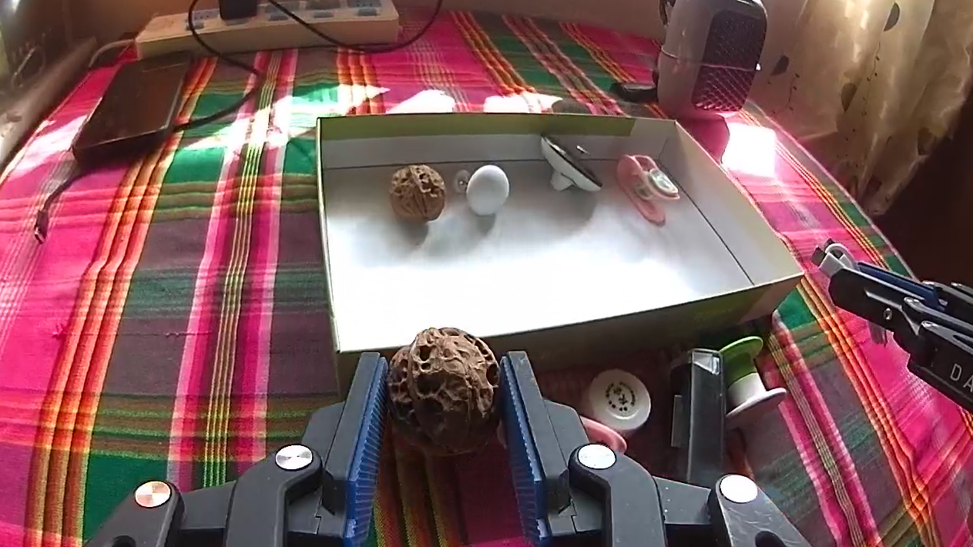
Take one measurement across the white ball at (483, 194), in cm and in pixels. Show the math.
Real size ~ 2.6 cm
Opposite edges: (470, 208), (505, 173)
Size in pixels = sqrt((505 - 470)**2 + (208 - 173)**2) = 49 px
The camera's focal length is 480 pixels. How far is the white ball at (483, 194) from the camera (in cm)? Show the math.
Distance = focal length * real size / size in pixels = 480 * 2.6 / 49 = 25.5 cm
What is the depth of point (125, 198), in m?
0.233
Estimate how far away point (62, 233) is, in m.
0.209
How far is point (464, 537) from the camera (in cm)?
14.0
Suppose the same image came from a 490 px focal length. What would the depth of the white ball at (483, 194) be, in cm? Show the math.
Distance = focal length * real size / size in pixels = 490 * 2.6 / 49 = 26.0 cm
